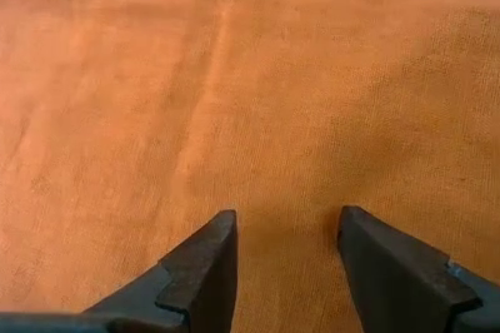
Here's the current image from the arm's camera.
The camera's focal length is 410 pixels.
[request] Where is the cloth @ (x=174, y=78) left-right relative to the gripper fingers, and how far? Answer in cm.
[reply] left by 3.9 cm
[request] After going 3 cm forward, am I still short of the cloth? (yes/no)
[reply] yes
